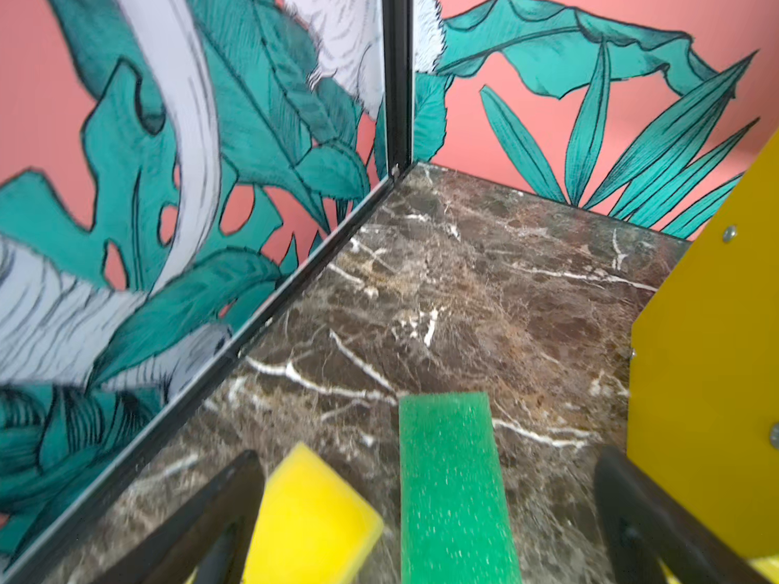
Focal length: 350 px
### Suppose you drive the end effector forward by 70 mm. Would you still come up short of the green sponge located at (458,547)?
no

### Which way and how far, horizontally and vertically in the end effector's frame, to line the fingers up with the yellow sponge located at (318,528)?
60 mm left and 129 mm down

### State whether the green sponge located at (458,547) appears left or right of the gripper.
right

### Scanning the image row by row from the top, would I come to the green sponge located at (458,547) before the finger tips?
no

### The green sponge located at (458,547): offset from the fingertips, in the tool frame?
21 mm right, 144 mm down and 54 mm forward

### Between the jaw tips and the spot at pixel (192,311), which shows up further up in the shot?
the spot at pixel (192,311)

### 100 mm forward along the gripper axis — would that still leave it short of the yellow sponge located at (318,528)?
no

